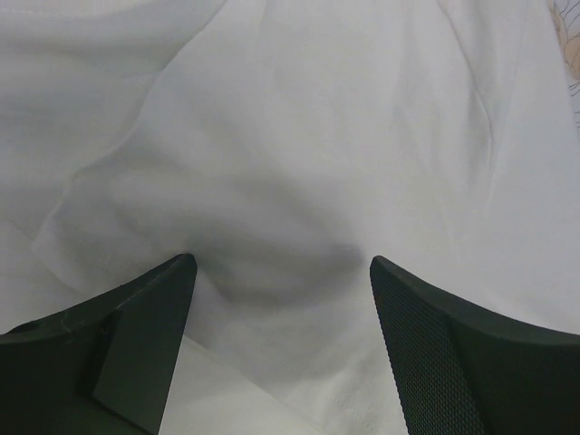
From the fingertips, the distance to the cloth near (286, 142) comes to 5 centimetres.
